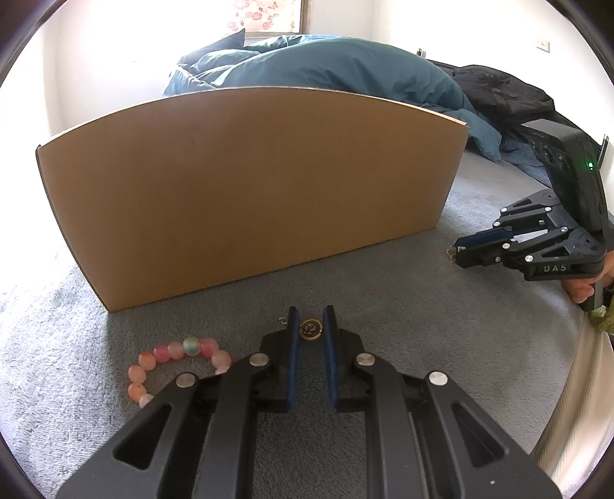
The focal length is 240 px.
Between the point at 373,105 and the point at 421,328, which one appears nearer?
the point at 373,105

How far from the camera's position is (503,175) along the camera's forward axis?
1.550 feet

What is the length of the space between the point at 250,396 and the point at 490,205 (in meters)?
0.40

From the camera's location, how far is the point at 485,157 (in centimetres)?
60.1

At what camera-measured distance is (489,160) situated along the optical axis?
582mm

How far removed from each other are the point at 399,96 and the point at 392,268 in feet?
2.10

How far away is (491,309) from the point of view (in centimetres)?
13.9

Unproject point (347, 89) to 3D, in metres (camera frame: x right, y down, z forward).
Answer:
(0.101, -0.425, 0.471)

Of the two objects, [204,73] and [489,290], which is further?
[204,73]

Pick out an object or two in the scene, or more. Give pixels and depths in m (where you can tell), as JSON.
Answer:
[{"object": "pink bead bracelet", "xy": [175, 354]}, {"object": "small round gold pendant", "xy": [309, 328], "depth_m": 0.125}, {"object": "teal duvet", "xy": [326, 65], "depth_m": 0.406}, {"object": "tall open cardboard box", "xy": [249, 191], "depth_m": 0.112}]

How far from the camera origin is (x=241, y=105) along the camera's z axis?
0.08m

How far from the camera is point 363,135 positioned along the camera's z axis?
115mm

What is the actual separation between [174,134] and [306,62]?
50.9 cm

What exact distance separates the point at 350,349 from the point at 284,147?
0.09 metres

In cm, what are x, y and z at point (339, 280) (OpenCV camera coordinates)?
(2.1, 1.3, 15.7)

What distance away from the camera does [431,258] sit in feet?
0.60

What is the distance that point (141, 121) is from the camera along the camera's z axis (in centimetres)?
6.6

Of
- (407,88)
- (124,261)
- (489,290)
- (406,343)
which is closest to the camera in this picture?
(124,261)
